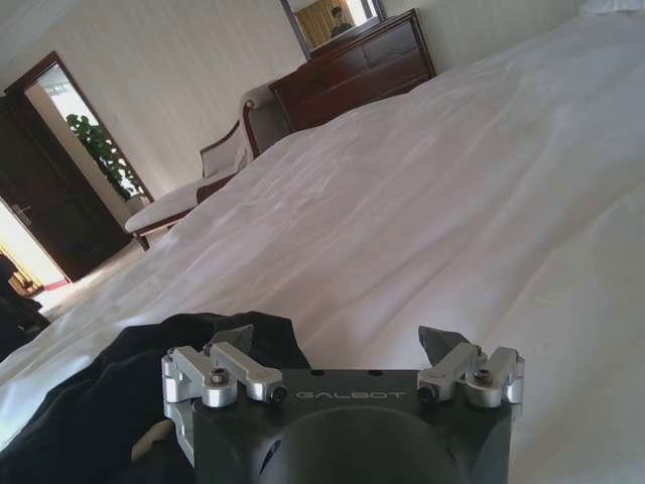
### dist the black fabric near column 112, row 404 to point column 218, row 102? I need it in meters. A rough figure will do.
3.8 m

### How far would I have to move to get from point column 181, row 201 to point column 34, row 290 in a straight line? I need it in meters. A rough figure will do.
2.2 m

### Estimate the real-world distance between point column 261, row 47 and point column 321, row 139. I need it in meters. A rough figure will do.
2.6 m

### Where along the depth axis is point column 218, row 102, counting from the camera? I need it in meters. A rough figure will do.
3.7 m

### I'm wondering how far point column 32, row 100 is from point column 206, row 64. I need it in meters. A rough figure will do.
2.2 m

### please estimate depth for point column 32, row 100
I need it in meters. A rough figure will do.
4.3 m

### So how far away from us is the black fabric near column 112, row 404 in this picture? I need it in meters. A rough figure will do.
0.3 m

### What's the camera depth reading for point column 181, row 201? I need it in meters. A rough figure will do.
3.5 m

